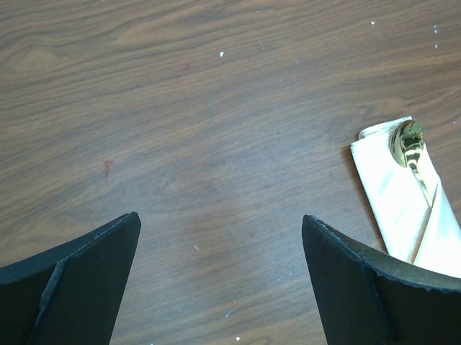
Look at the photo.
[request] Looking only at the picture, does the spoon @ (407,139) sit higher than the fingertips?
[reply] yes
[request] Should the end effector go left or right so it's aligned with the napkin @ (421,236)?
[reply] right
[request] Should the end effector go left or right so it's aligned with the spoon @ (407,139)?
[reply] right
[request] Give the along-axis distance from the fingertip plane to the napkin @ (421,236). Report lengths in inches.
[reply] around 2.8 inches
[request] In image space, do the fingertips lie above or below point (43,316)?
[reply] above
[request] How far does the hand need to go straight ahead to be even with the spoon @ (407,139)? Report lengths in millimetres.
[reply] around 141 millimetres
